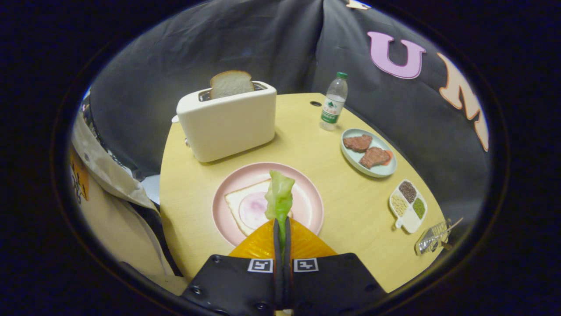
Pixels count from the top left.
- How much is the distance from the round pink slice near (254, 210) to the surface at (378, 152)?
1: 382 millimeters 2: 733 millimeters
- 1: 382 millimeters
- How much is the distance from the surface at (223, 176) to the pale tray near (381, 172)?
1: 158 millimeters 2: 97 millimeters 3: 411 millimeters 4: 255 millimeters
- 3: 411 millimeters
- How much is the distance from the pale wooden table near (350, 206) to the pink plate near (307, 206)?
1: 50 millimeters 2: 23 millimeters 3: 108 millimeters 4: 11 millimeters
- 3: 108 millimeters
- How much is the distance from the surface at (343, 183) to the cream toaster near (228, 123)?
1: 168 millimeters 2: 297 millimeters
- 2: 297 millimeters
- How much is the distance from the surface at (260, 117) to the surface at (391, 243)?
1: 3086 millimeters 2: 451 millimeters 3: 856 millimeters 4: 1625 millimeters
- 2: 451 millimeters
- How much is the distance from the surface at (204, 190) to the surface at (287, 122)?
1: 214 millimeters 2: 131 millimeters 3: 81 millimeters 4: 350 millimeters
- 4: 350 millimeters
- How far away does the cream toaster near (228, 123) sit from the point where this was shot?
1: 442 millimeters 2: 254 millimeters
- 2: 254 millimeters
